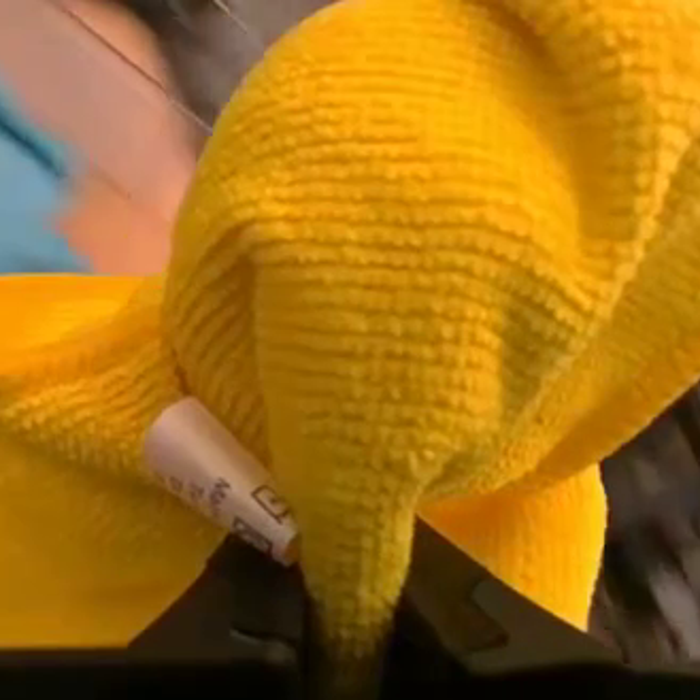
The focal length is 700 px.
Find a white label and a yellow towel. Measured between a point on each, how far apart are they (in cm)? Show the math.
White label: pixel (211, 479), depth ≈ 8.1 cm
Yellow towel: pixel (354, 558), depth ≈ 7.4 cm
Offset across the image ≈ 1.7 cm
Depth offset = 8.1 - 7.4 = 0.7 cm
Straight-line distance = √(offset across the image² + depth offset²) = √(1.7² + 0.7²) = 1.8 cm
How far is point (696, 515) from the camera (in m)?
2.26
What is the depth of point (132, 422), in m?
0.09
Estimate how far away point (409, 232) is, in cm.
7.0
